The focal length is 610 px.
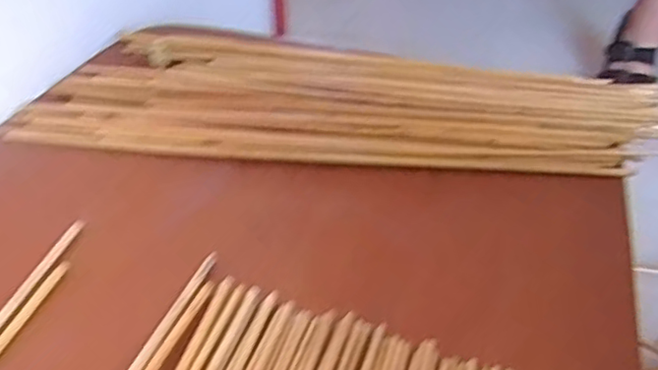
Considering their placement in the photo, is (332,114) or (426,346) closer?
(426,346)

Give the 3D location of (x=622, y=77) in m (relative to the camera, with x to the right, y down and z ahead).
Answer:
(0.641, -0.235, 1.311)

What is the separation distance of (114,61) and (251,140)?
0.20m

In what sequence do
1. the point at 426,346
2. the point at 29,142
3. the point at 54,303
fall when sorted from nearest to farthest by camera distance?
the point at 426,346 → the point at 54,303 → the point at 29,142

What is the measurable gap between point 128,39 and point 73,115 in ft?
0.44

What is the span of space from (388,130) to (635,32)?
106.2cm

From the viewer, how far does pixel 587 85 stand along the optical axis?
591 mm

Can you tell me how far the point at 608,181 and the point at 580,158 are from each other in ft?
0.10

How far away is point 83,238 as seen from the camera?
47.9cm

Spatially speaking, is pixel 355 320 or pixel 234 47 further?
pixel 234 47

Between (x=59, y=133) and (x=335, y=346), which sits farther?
(x=59, y=133)

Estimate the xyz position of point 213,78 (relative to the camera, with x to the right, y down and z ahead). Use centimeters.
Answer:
(-11.6, -10.8, 61.6)

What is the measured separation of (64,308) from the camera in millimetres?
449

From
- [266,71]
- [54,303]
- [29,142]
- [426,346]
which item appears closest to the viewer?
[426,346]

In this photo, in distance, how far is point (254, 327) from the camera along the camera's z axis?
16.12 inches

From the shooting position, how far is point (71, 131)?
0.57m

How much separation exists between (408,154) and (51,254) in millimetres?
304

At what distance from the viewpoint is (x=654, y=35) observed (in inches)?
54.29

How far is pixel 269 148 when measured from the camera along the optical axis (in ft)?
1.82

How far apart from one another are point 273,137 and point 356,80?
0.360 ft

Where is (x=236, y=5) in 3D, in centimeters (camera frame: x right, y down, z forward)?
(-16.3, -31.6, 107.5)

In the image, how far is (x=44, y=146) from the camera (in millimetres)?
562

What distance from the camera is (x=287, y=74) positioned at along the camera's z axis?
0.62 m
